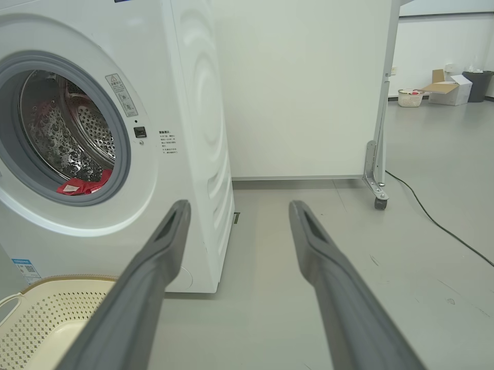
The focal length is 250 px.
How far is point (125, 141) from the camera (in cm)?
48.8
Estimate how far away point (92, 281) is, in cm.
58.4
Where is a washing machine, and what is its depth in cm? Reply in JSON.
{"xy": [62, 89], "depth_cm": 59.6}
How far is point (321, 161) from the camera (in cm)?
100.7
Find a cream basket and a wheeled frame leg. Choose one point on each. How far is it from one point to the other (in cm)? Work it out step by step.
Cream basket: pixel (27, 343), depth ≈ 54.3 cm
Wheeled frame leg: pixel (370, 155), depth ≈ 94.3 cm
Offset across the image ≈ 110.3 cm
Depth offset = 94.3 − 54.3 = 40.0 cm
Total distance = √(offset across the image² + depth offset²) = √(110.3² + 40.0²) = 117.3 cm
